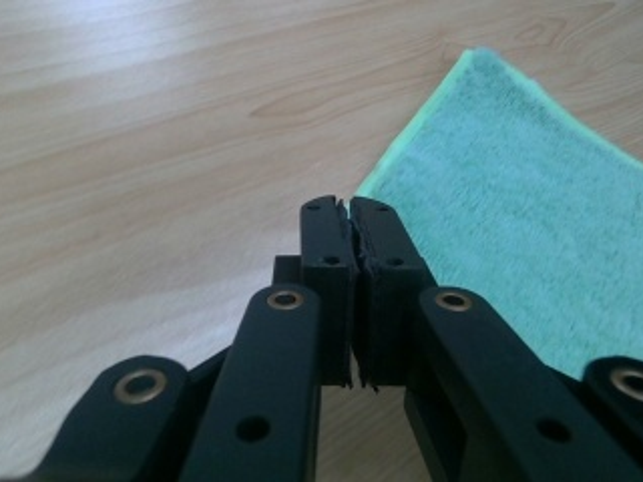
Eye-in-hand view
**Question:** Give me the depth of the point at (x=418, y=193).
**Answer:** Approx. 19.6 cm

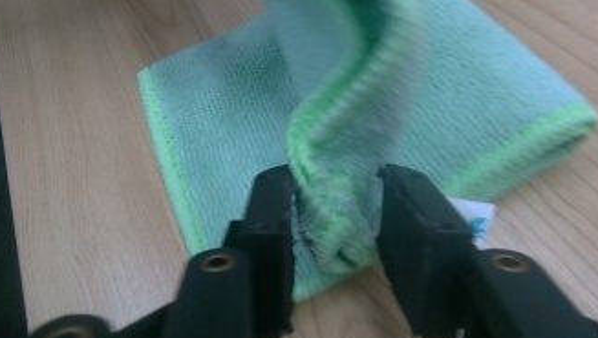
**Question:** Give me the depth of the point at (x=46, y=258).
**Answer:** Approx. 15.4 cm

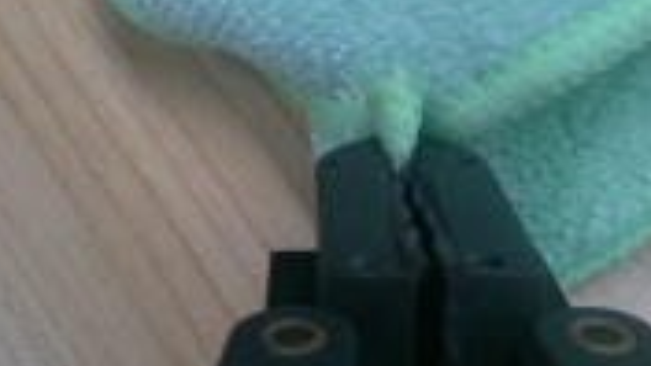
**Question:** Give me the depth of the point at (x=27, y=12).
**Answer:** Approx. 14.3 cm

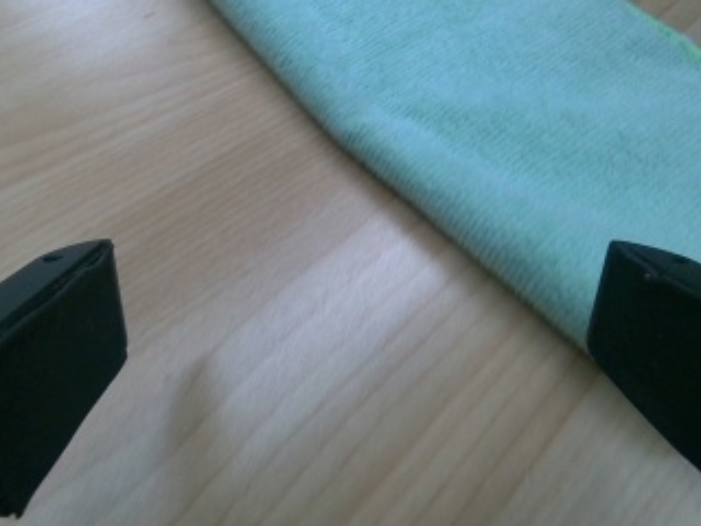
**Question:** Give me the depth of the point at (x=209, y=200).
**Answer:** Approx. 14.5 cm

